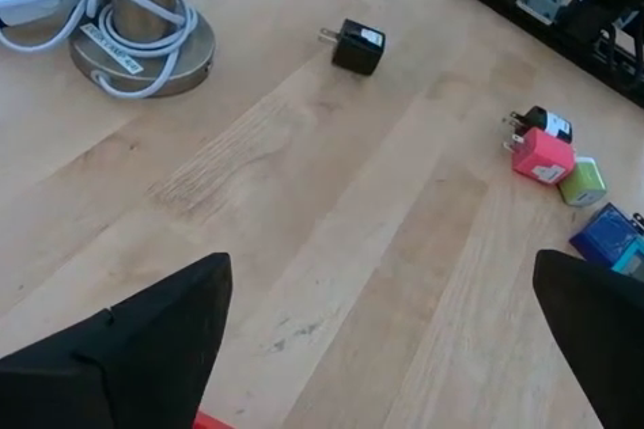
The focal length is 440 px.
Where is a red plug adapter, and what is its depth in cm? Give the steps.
Position in the image: (544, 155)
Opposite edges: (512, 142), (571, 172)
Apparent span = √((571 - 512)² + (172 - 142)²) = 66 px
Real span ≈ 5.5 cm
Distance = focal length · real span / apparent span = 440 · 5.5 / 66 = 36.7 cm
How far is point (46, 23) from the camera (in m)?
0.296
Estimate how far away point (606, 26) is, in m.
0.523
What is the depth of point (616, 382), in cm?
7.9
